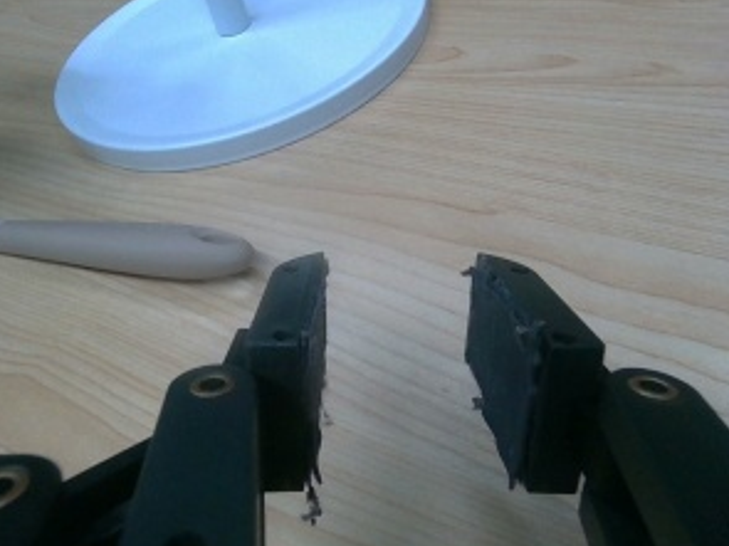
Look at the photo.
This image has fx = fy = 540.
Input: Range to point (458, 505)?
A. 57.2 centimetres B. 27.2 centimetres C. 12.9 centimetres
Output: C.
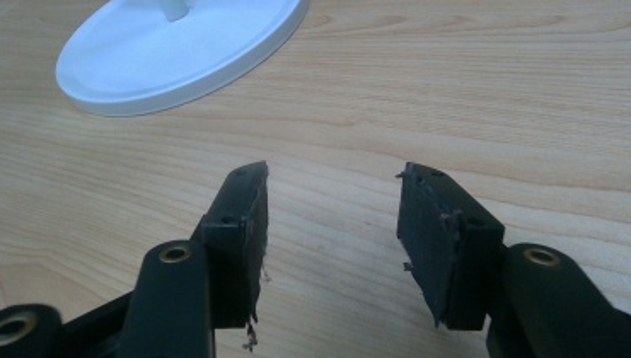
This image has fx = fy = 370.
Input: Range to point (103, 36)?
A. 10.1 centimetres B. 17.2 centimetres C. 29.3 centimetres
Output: C.
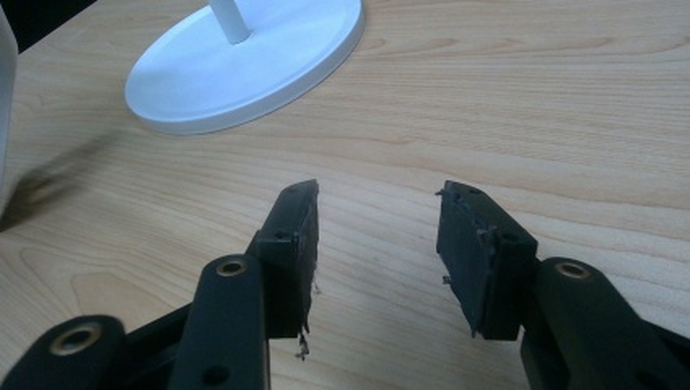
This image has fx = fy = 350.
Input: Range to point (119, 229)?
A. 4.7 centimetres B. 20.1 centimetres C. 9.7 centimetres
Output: B.
